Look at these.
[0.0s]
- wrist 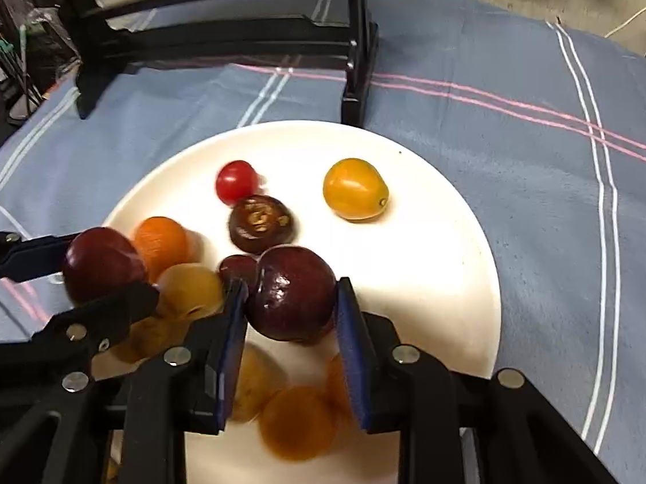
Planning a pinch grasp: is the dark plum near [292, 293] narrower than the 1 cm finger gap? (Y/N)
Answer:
N.
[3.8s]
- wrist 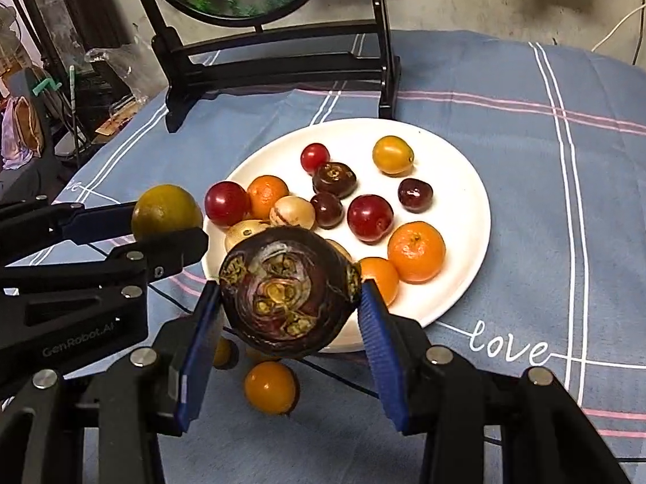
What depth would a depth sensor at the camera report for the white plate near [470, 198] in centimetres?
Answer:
27.7 cm.
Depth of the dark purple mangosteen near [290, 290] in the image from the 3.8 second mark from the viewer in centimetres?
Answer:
10.5 cm.
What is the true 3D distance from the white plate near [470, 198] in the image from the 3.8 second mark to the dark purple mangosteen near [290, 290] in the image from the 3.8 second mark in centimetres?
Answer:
23.3 cm.
